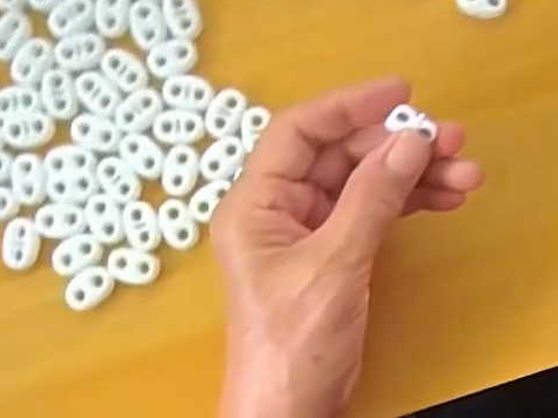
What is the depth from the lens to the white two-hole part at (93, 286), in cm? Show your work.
Edges: (67, 305), (109, 273)
True size across the line of sight ≈ 2.4 cm
Size in pixels = √((109 - 67)² + (305 - 273)²) = 53 px
Focal length ≈ 690 px
Depth = focal length × true size / size in pixels = 690 × 2.4 / 53 = 31.2 cm
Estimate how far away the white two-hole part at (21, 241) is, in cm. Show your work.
Edges: (21, 217), (21, 271)
True size across the line of sight ≈ 2.4 cm
Size in pixels = 271 - 217 = 54 px
Depth = focal length × true size / size in pixels = 690 × 2.4 / 54 = 30.7 cm
